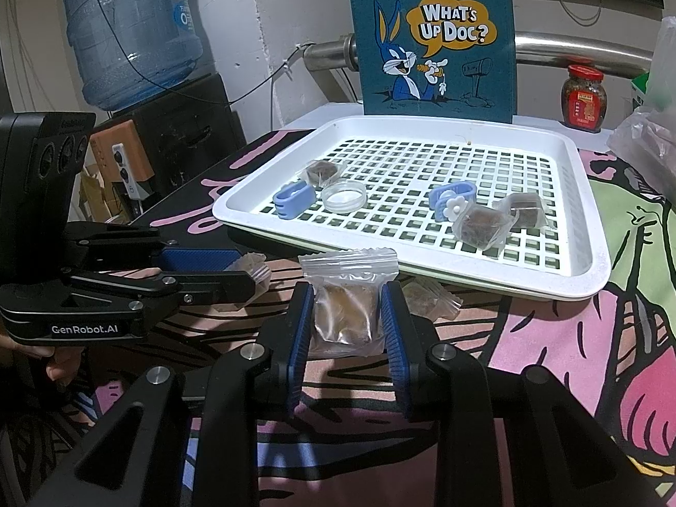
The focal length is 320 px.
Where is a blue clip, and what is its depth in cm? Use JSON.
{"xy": [295, 197], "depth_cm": 27.3}
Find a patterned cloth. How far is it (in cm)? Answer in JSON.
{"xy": [318, 467], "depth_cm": 11.3}
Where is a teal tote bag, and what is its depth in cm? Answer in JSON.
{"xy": [432, 14], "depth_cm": 40.7}
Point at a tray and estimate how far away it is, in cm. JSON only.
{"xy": [401, 158], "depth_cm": 34.9}
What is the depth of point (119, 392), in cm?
14.8
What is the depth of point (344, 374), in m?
0.159
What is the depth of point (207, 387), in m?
0.064
